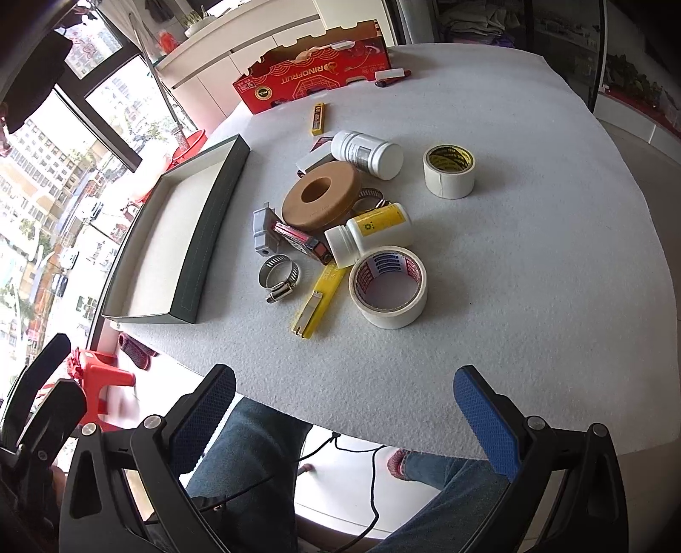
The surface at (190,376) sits 87.9 centimetres from the camera.
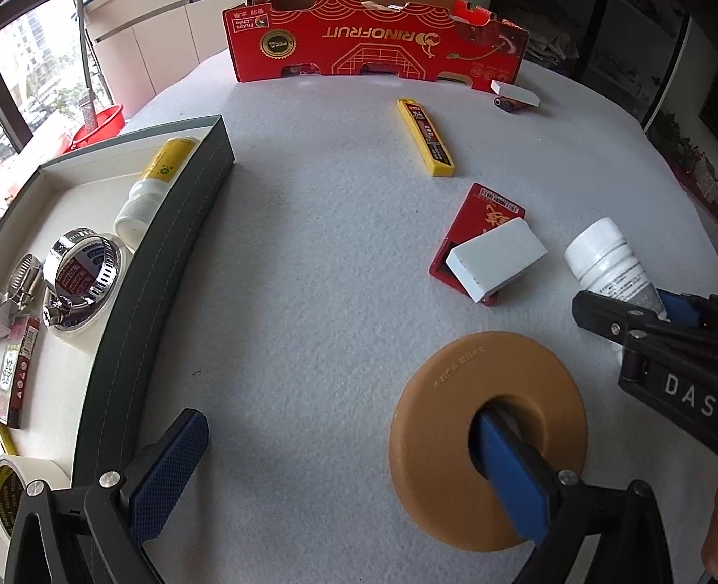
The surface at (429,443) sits 9.0 centimetres from the camera.
